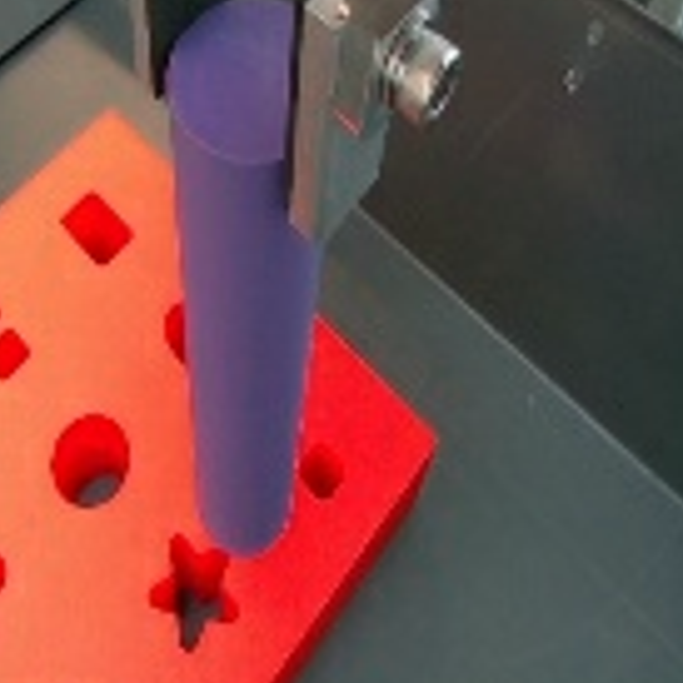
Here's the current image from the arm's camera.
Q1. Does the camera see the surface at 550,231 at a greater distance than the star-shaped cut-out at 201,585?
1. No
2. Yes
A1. 2.

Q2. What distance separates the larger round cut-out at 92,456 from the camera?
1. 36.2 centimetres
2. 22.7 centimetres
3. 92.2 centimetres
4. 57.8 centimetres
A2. 1.

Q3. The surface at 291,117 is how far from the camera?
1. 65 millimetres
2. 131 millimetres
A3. 2.

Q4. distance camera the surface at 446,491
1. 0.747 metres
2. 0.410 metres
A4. 2.

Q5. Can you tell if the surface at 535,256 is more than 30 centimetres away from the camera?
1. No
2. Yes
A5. 2.

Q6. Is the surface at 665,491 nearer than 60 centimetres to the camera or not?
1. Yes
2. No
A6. 1.

